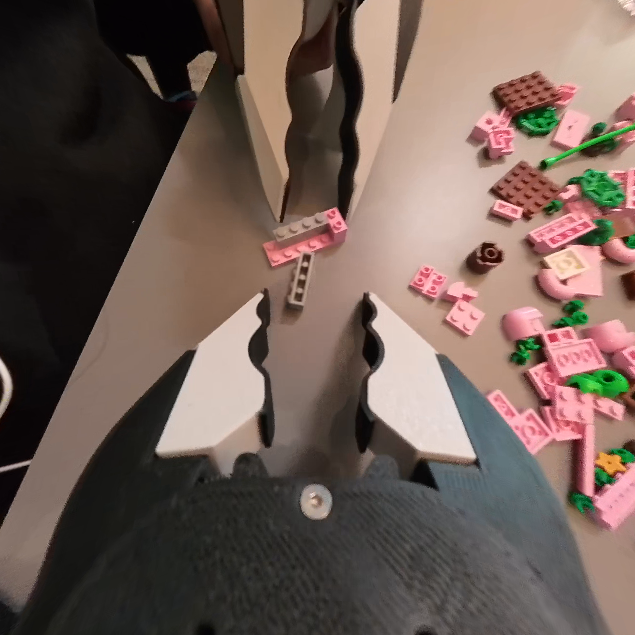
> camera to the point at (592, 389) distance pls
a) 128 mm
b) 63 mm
a)
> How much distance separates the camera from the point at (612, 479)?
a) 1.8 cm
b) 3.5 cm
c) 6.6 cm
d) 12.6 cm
d)
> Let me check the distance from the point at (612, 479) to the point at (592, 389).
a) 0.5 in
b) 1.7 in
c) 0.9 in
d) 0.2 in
b)
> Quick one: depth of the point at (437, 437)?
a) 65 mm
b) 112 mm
a)
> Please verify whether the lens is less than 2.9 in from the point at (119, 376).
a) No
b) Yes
a)
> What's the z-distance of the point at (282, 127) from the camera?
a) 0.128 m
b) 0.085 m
a)
